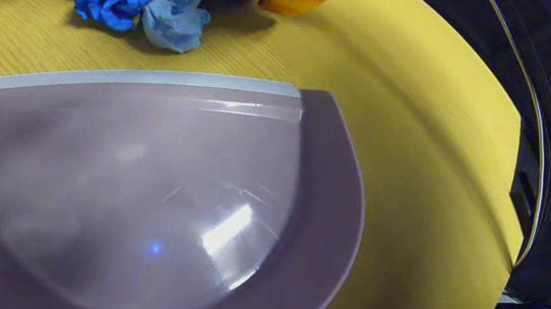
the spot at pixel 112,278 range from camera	11.0 centimeters
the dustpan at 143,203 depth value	12.8 centimeters
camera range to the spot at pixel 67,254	10.6 centimeters
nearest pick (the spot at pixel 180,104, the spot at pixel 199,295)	the spot at pixel 199,295
